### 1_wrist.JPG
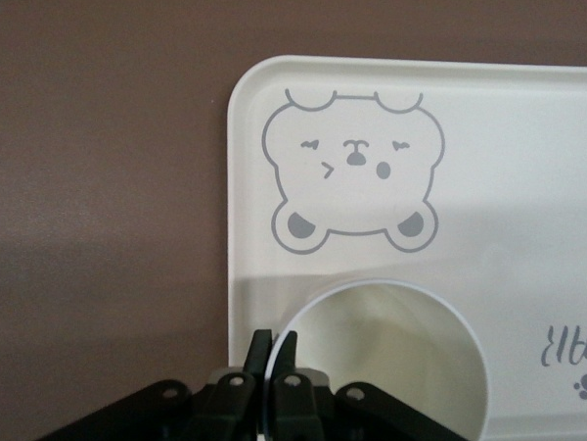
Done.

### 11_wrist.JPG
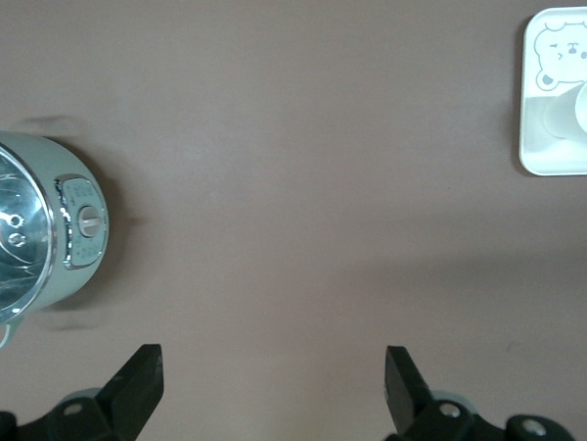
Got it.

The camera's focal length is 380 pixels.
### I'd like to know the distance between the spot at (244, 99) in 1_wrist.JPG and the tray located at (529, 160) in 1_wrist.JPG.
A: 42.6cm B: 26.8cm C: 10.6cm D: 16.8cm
D

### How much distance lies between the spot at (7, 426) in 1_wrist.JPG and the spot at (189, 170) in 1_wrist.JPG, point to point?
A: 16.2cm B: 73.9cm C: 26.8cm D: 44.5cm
A

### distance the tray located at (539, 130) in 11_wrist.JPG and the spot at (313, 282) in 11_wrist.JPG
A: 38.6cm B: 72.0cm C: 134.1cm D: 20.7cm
A

